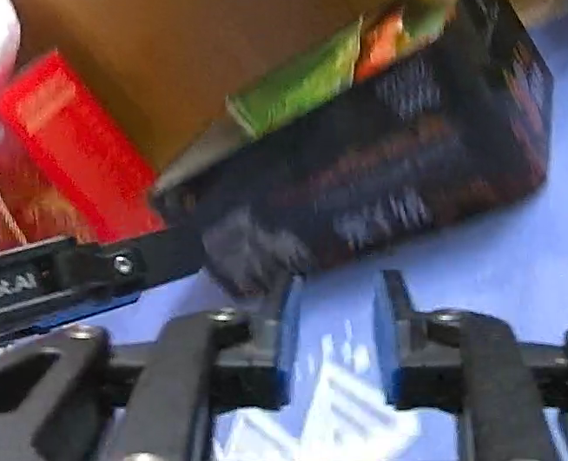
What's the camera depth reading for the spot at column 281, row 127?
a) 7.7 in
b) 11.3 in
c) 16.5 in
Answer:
b
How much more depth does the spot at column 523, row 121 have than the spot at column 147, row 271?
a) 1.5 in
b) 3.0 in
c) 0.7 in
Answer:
b
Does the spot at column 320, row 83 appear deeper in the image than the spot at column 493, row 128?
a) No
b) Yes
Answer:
b
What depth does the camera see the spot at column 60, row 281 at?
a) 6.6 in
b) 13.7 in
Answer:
a
